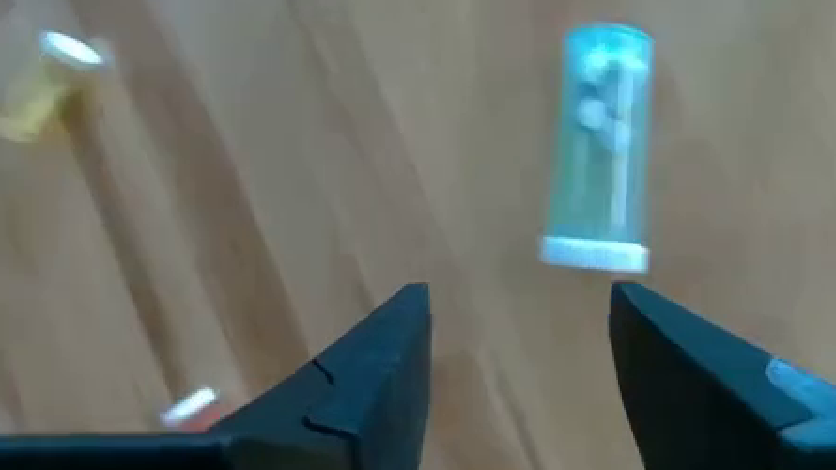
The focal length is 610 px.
- move to the translucent green plastic bottle near (598, 145) in tool frame: right 3 cm, then up 1 cm, then forward 7 cm
